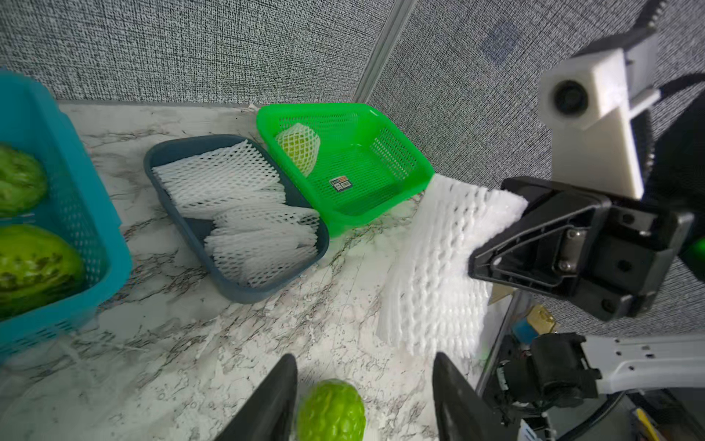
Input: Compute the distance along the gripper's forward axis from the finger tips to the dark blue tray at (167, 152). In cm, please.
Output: 27.4 cm
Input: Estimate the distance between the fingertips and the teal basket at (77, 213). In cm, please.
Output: 30.4 cm
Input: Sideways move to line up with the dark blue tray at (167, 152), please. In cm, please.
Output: left: 25.9 cm
